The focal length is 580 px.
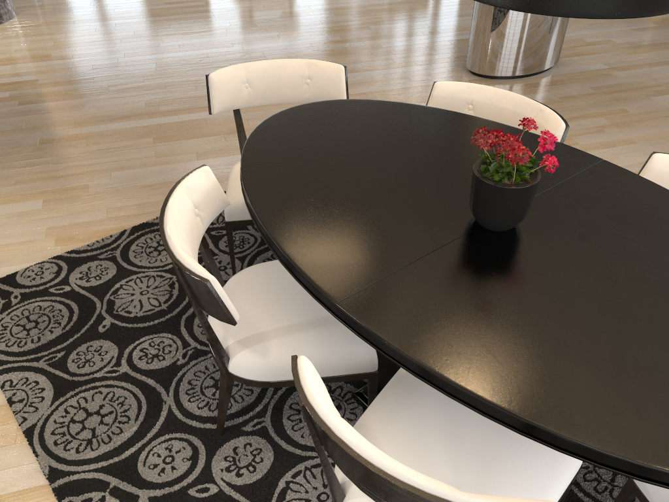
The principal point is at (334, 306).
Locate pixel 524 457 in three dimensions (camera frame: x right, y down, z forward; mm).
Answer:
(493, 393, 1497)

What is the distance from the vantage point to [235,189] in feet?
8.21

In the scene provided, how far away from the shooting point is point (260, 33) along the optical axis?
213 inches

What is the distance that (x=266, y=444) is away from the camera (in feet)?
6.69

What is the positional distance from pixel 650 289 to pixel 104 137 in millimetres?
3478

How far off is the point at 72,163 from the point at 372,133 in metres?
2.27

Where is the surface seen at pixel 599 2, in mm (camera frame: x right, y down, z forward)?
(482, -552, 1050)

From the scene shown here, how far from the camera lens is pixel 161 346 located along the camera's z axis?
2.38 m

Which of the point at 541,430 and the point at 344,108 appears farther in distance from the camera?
the point at 344,108

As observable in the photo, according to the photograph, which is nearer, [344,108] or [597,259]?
[597,259]

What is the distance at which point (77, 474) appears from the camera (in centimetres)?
194

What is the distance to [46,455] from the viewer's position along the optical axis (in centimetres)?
199

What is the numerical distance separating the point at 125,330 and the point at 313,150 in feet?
3.67

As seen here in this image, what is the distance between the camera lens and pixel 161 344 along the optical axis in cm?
239

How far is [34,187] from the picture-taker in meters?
3.35

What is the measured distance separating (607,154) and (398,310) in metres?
2.87

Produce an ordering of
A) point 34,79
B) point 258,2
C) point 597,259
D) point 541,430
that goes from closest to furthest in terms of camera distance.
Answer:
point 541,430 → point 597,259 → point 34,79 → point 258,2

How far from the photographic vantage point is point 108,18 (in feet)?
18.9

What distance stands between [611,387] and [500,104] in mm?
1508

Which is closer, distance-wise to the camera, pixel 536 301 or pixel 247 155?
pixel 536 301

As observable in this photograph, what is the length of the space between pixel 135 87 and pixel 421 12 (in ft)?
10.2

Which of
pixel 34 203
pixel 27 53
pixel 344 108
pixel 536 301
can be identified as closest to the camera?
pixel 536 301

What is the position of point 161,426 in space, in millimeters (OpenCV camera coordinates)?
(-628, 435, 2088)
